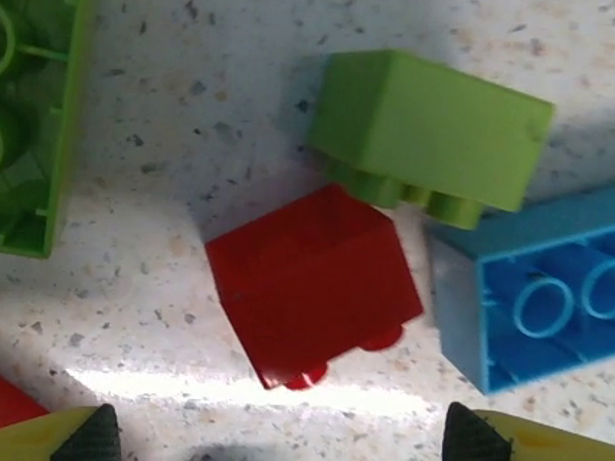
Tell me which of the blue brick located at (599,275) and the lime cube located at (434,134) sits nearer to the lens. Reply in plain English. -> Looks like the lime cube.
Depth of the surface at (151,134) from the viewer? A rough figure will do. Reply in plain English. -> Roughly 11 cm from the viewpoint.
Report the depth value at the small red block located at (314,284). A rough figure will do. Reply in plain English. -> I'd say 9 cm.
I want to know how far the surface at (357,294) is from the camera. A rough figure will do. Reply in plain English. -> Estimated at 9 cm.
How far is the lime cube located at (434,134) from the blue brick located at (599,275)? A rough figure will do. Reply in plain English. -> About 6 cm, straight-line.
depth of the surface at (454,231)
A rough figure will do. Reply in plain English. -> 12 cm from the camera.
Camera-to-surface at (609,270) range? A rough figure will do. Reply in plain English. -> Around 12 cm.
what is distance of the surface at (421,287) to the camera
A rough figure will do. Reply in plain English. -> 13 cm.
